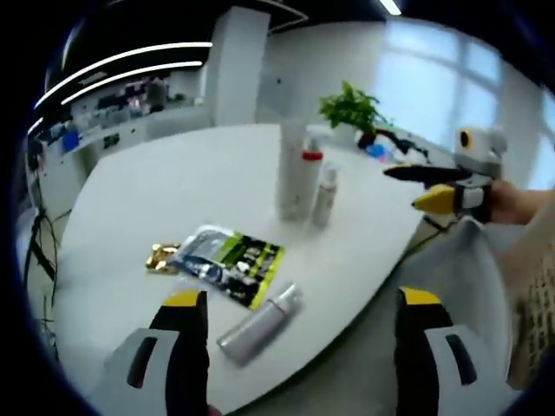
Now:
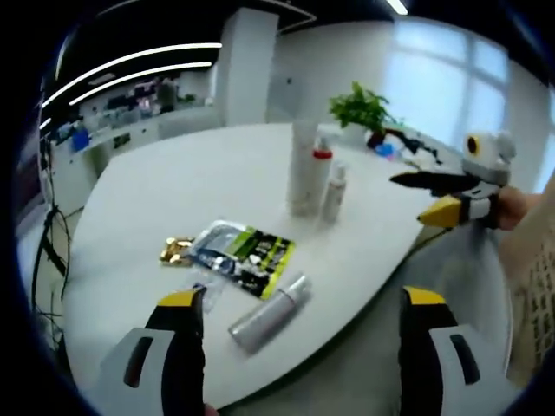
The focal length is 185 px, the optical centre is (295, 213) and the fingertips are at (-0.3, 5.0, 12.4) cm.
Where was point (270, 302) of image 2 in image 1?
[259, 313]
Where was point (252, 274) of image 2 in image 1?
[241, 282]
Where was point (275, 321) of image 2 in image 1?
[264, 332]
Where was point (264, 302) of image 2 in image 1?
[252, 313]
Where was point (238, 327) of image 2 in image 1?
[226, 339]
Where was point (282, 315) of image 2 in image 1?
[271, 327]
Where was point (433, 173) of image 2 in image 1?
[425, 167]
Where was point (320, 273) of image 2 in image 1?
[311, 280]
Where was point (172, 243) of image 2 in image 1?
[157, 250]
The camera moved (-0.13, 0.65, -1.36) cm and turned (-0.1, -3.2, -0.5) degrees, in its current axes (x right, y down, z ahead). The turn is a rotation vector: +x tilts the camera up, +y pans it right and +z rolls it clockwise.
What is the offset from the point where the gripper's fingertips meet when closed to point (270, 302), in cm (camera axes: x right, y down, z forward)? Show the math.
Match in image 1: (259, 313)
Lens distortion: too large to triangulate
Depth by eye ≈ 19.2 cm
Right of the camera ≈ -2.8 cm
Down from the camera ≈ 10.2 cm
Offset = (right, down, depth) − fingertips = (-2.8, 10.2, 19.2) − (-0.3, 5.0, 12.4) = (-2.5, 5.2, 6.8) cm
Between the fingers? no
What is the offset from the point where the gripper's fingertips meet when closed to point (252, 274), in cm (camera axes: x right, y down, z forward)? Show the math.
Match in image 1: (241, 282)
Lens distortion: small
Corrected for the turn = (241, 282) rotated by (0.1, 3.2, 0.5) degrees = (251, 280)
Disparity in y = 280 − 274 = 6 px, too small to triangulate
Depth by eye ≈ 25.0 cm
Right of the camera ≈ -6.1 cm
Down from the camera ≈ 8.8 cm
Offset = (right, down, depth) − fingertips = (-6.1, 8.8, 25.0) − (-0.3, 5.0, 12.4) = (-5.8, 3.8, 12.6) cm
Between the fingers? no
